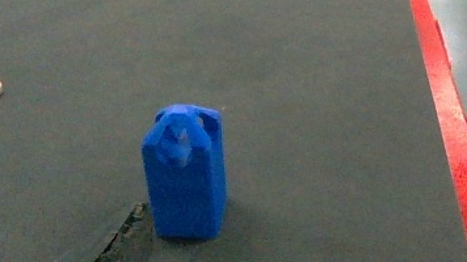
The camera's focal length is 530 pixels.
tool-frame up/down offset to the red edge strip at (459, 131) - down: 0.230 m
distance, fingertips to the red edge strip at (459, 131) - 0.443 m
